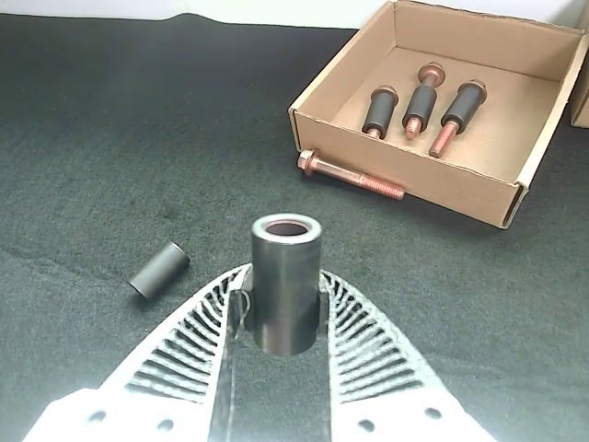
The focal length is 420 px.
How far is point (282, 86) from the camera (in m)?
0.385
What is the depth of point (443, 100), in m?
0.331
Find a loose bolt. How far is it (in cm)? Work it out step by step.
Pixel: (350, 176)
Endpoints: (298, 158), (401, 199)
Span in the image = sqrt((401 - 298)^2 + (199 - 158)^2) = 111 px
True span: about 8.0 cm
Depth = focal length * true span / span in the image = 420 * 8.0 / 111 = 30.3 cm
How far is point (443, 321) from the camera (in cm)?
23.3
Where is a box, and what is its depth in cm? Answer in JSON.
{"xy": [405, 180], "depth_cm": 27.9}
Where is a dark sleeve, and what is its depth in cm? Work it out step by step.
Pixel: (286, 281)
Endpoints: (287, 213), (287, 354)
Span in the image = 354 - 213 = 141 px
True span: about 3.9 cm
Depth = focal length * true span / span in the image = 420 * 3.9 / 141 = 11.6 cm
